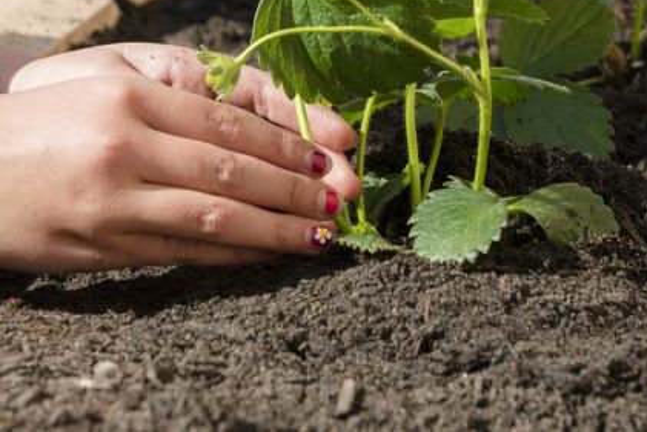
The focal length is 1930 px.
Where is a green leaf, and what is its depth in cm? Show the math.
Pixel: (341, 51)
Endpoints: (254, 33), (431, 31)
Size in the image = sqrt((431 - 254)**2 + (33 - 31)**2) = 177 px
True size ~ 7.5 cm
Distance = focal length * true size / size in the image = 1930 * 7.5 / 177 = 81.8 cm
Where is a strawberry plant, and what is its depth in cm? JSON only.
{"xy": [412, 3], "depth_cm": 82.3}
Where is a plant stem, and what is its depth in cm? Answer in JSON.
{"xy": [481, 26], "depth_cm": 80.9}
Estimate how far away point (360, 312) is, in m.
0.799
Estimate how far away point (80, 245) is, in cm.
84.2
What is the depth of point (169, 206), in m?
0.823
